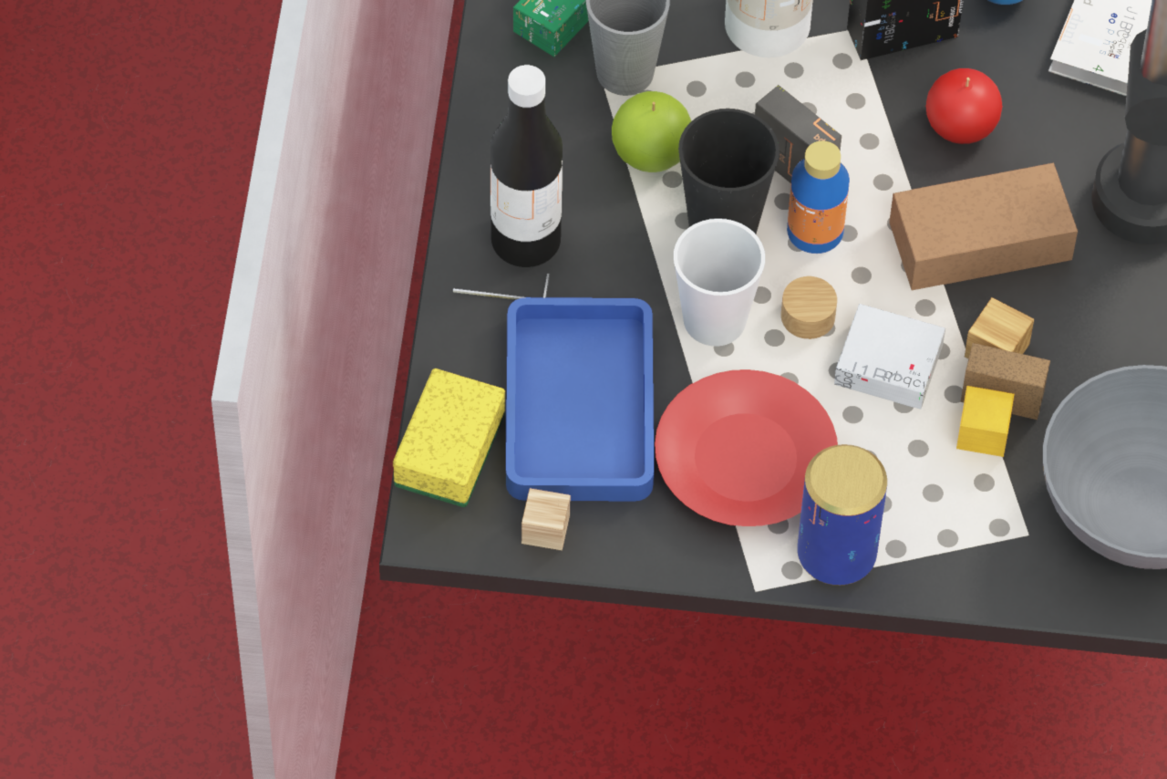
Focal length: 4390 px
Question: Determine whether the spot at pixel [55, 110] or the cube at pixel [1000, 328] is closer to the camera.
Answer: cube at pixel [1000, 328]

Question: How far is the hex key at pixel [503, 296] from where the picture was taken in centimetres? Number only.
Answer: 373

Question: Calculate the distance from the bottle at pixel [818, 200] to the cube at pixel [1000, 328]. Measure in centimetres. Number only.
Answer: 19

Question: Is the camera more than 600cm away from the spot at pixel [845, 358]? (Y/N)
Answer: N

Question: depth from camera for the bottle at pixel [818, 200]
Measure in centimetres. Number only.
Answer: 370

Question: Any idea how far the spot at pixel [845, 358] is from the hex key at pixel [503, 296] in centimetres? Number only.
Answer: 30

